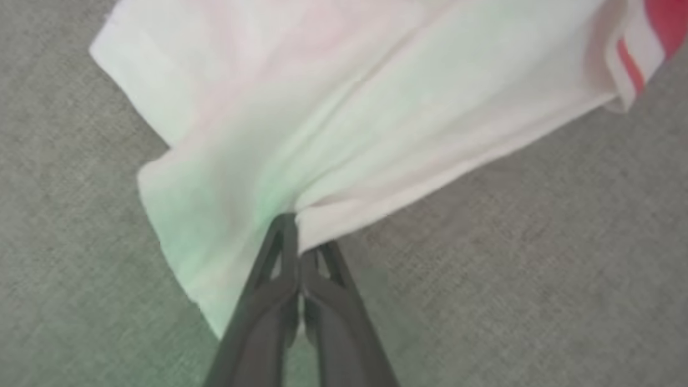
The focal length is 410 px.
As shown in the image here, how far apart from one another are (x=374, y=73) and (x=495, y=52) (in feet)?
0.101

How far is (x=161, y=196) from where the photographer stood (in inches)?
4.30

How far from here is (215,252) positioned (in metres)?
0.109

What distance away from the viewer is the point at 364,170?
0.354 ft

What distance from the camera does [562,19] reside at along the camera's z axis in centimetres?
10.6

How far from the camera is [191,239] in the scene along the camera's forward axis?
4.30 inches

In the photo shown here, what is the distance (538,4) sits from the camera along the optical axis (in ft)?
0.348

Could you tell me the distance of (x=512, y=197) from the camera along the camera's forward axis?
0.377 feet

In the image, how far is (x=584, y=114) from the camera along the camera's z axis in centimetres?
11.7

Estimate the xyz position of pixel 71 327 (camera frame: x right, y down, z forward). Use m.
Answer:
(-0.078, 0.038, 0.110)

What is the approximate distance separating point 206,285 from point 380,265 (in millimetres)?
48

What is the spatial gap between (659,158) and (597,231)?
0.027m

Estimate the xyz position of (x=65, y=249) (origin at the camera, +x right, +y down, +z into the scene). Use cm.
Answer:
(-8.0, 1.6, 11.1)

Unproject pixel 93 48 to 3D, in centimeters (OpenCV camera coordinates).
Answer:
(-7.3, -4.2, 11.2)

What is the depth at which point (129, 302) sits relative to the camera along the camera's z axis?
110mm

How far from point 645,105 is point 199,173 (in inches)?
4.89

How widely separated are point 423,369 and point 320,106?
7.6cm

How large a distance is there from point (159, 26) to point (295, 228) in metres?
0.070
